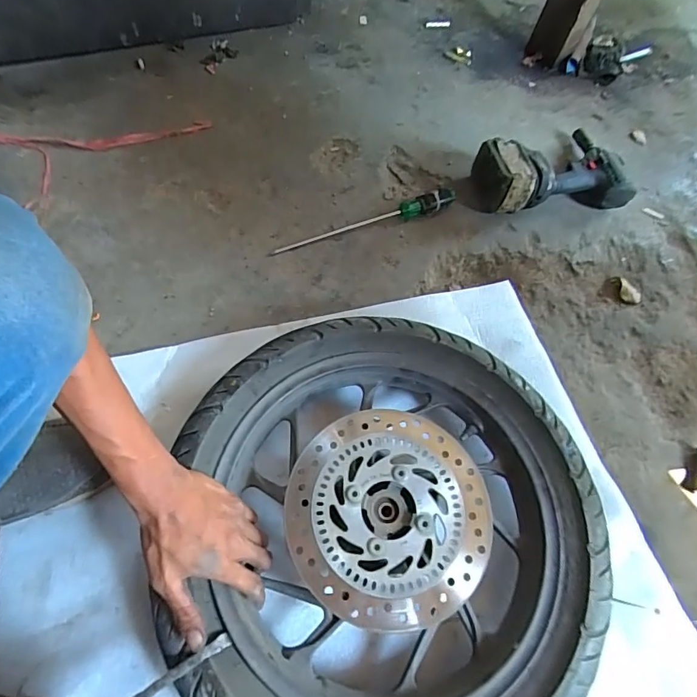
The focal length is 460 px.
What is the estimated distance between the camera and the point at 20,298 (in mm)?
223

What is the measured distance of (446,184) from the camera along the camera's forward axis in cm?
85.1

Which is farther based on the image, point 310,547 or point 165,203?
point 165,203

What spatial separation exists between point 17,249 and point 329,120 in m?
0.773

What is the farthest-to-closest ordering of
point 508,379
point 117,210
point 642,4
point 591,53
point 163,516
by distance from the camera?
point 642,4
point 591,53
point 117,210
point 508,379
point 163,516

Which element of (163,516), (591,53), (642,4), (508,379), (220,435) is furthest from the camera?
(642,4)

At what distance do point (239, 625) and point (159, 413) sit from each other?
27.4 cm

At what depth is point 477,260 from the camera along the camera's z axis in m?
0.784

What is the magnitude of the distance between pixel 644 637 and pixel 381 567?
331 millimetres

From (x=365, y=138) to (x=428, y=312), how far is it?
396 millimetres

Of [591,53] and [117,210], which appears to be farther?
[591,53]

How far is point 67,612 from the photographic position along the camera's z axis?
1.640ft

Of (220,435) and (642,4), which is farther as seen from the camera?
(642,4)

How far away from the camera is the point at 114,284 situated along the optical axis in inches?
27.26

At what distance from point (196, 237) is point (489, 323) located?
487 mm

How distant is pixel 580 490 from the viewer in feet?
1.735

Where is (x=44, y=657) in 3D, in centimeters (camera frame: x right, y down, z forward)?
(-31.4, 31.9, 48.2)

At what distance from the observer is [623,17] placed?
109.7cm

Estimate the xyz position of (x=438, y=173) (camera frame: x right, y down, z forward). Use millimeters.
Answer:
(169, -330, 865)

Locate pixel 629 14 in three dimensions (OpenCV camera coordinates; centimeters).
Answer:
(67.7, -80.6, 110.8)

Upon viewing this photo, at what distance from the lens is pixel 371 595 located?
0.460m

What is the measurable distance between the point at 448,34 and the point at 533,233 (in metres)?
0.578

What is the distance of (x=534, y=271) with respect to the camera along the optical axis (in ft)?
2.562
